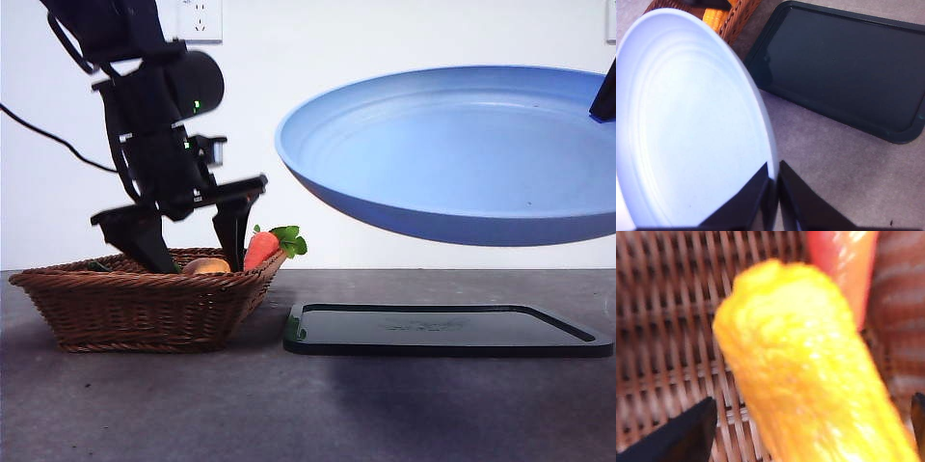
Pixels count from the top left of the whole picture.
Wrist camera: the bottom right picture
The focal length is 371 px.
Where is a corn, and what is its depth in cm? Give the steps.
Position in the image: (817, 405)
Endpoints: (758, 429), (878, 373)
Apparent span = sqrt((878 - 758)^2 + (429 - 373)^2) = 132 px
Real span: about 4.3 cm
Depth = focal length * real span / apparent span = 371 * 4.3 / 132 = 12.1 cm
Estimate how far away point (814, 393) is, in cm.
11.2
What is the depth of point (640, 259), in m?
0.152
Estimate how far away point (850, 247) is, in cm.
14.3
